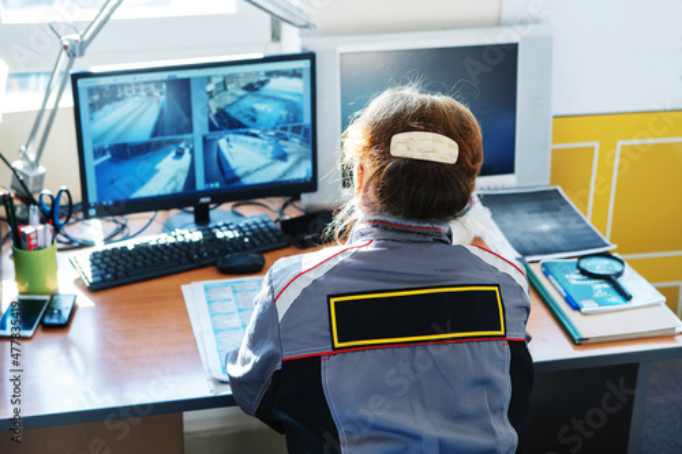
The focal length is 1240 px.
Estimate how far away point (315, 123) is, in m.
2.385
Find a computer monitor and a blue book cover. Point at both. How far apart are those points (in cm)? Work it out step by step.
Computer monitor: at (453, 72), depth ≈ 245.1 cm
Blue book cover: at (599, 288), depth ≈ 220.6 cm
Offset in the image plane ≈ 47.6 cm
Depth offset = 245.1 - 220.6 = 24.5 cm
Straight-line distance = √(offset in the image plane² + depth offset²) = √(47.6² + 24.5²) = 53.5 cm
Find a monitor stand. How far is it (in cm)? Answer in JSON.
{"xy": [199, 218], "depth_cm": 242.4}
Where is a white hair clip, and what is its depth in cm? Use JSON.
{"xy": [424, 146], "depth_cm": 179.4}
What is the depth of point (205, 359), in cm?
200.4
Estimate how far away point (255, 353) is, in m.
1.836
